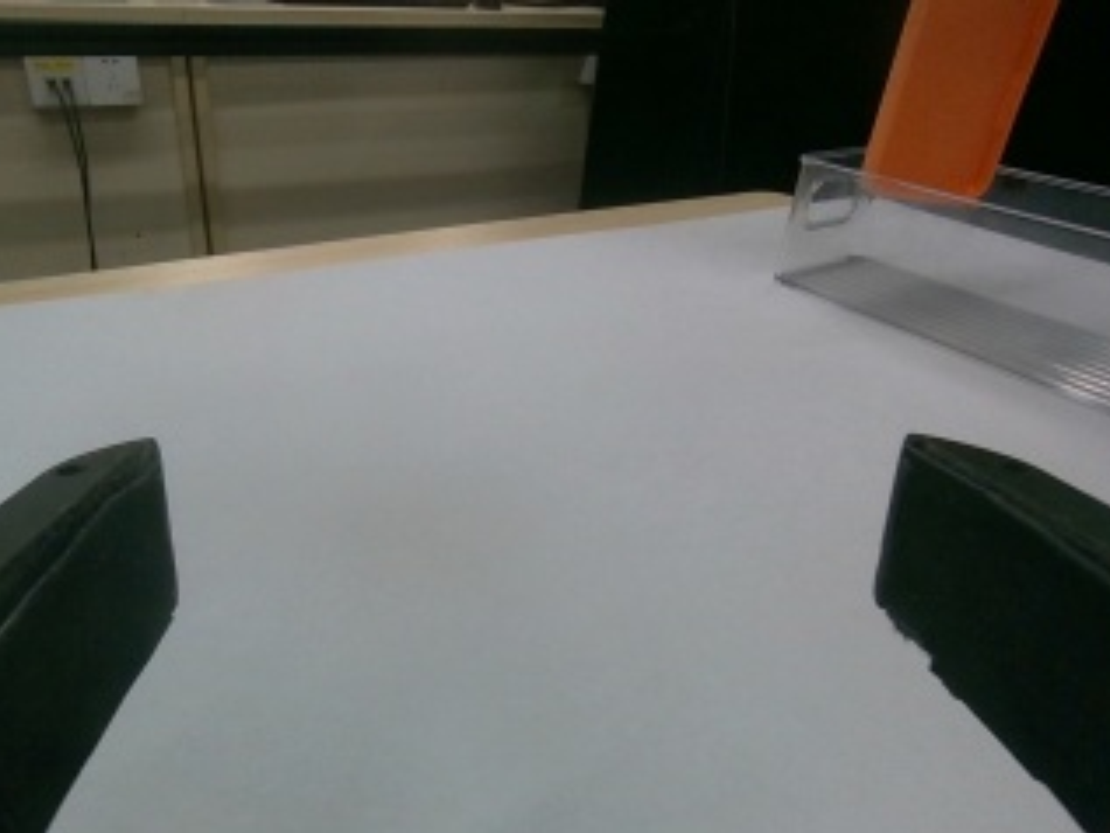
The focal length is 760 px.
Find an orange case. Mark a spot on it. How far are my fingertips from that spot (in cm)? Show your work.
Where the fingertips would meet: at (514, 470), depth ≈ 11.4 cm
Orange case: at (971, 40), depth ≈ 38.5 cm
Forward = object depth - fingertip depth = 38.5 - 11.4 = 27.1 cm
Right of the fingertips ≈ 25.7 cm
Down from the fingertips ≈ -20.2 cm
Distance = sqrt(forward^2 + right^2 + down^2) = sqrt(27.1^2 + 25.7^2 + (-20.2)^2) = 42.5 cm
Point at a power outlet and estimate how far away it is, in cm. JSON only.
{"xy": [99, 78], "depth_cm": 126.4}
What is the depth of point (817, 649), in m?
0.210
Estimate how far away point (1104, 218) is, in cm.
38.8
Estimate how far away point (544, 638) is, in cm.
21.0
